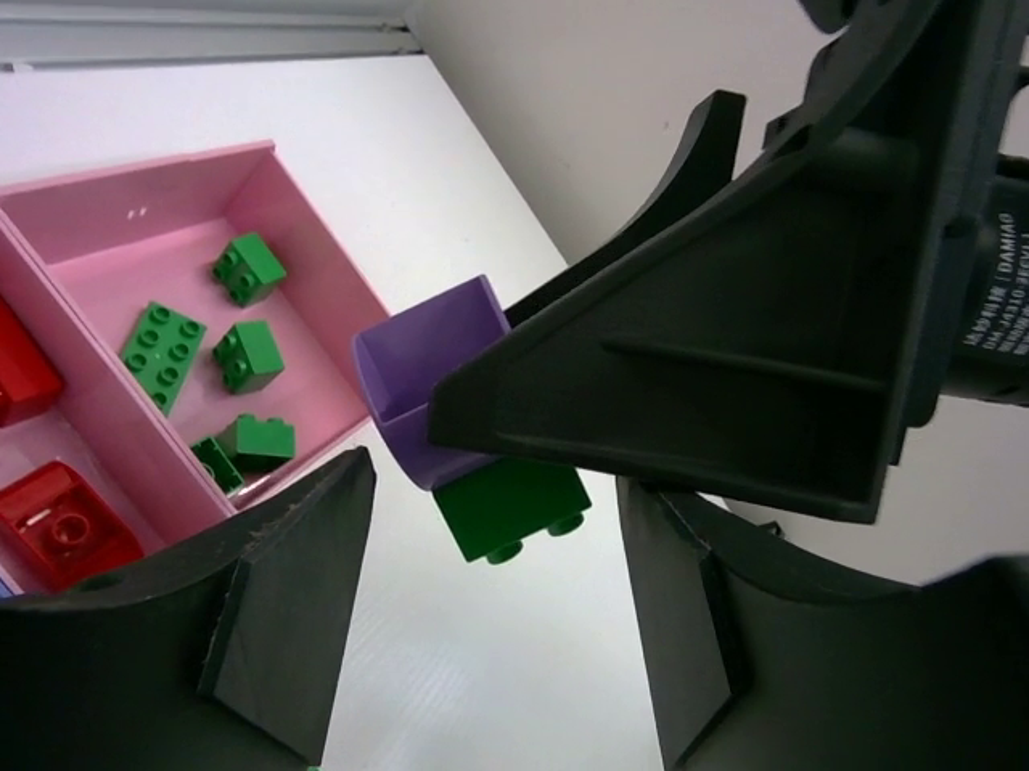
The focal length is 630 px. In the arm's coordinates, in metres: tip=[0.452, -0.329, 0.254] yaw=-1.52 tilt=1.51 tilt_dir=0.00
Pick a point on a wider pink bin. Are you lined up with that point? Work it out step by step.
Wider pink bin: at (98, 244)
Spot straight below the gripper: (492, 464)
Error right in the image ≈ -0.102 m
Error up in the image ≈ 0.185 m
Image right, in the arm's axes = (cos(yaw), sin(yaw)) = (cos(-1.52), sin(-1.52)) = (0.051, -0.999)
Image up, in the arm's axes = (-sin(yaw), cos(yaw)) = (0.999, 0.051)
Move = error right * image right + error up * image up = -0.102 * (0.051, -0.999) + 0.185 * (0.999, 0.051) = (0.180, 0.111) m
Goal = tip + move = (0.452, -0.329) + (0.180, 0.111) = (0.632, -0.218) m
Length of the move = sqrt(0.180^2 + 0.111^2) = 0.211 m
Lined up (within 0.02 m)? 0.211 >= 0.02, so no
